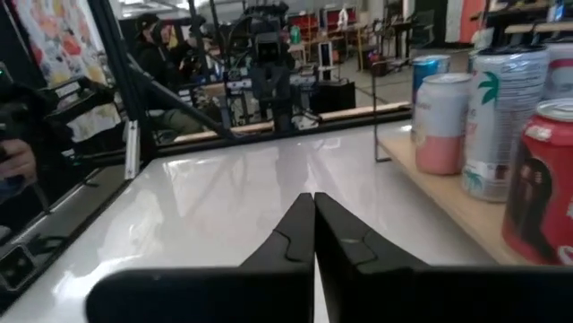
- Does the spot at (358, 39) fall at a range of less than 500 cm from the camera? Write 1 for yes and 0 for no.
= 1
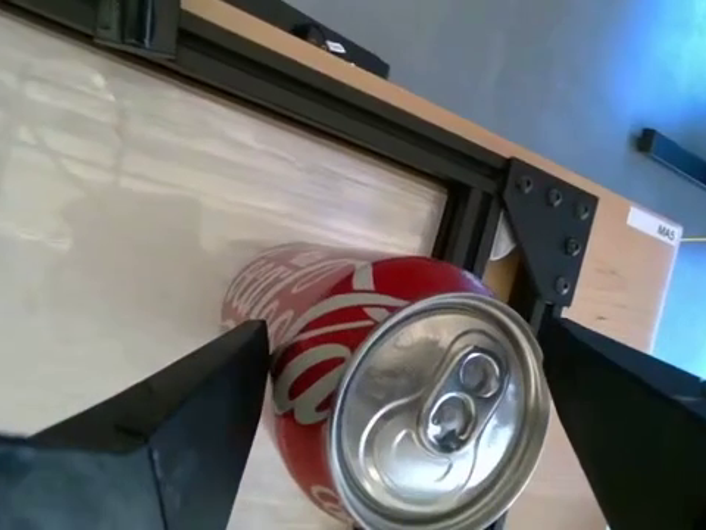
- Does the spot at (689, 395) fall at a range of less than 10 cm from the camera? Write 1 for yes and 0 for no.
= 1
